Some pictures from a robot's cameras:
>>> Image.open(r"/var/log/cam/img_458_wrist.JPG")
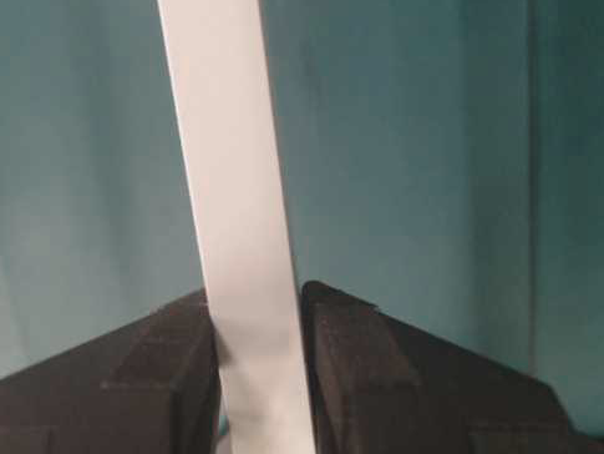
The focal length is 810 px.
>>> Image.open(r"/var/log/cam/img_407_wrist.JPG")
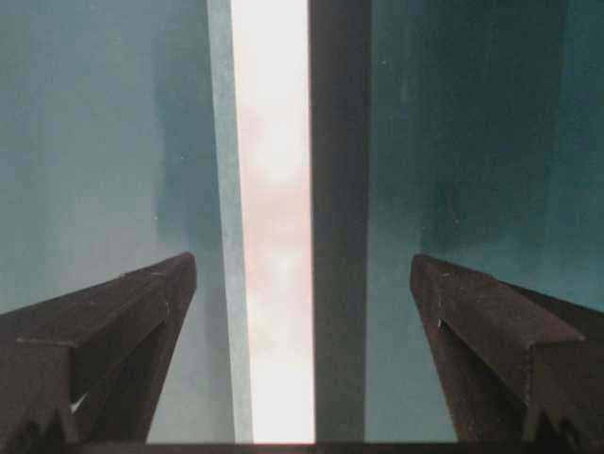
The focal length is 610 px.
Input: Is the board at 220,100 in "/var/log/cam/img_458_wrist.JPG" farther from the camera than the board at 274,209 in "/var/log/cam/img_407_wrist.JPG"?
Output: no
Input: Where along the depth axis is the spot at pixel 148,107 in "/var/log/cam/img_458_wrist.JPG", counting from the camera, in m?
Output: 0.476
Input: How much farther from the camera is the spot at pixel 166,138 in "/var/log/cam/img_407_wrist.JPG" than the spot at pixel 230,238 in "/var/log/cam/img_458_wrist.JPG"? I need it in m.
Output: 0.040
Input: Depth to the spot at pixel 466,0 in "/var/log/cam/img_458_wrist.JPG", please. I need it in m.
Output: 0.462
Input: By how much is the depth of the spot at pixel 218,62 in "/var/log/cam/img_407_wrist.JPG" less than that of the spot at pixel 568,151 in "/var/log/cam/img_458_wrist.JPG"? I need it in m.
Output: 0.328
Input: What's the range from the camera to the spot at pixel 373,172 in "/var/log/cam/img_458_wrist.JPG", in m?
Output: 0.492
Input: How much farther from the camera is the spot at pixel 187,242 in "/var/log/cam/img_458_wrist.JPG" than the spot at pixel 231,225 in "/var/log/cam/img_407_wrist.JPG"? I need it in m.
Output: 0.326
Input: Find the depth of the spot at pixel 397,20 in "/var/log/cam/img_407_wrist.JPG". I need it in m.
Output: 0.158
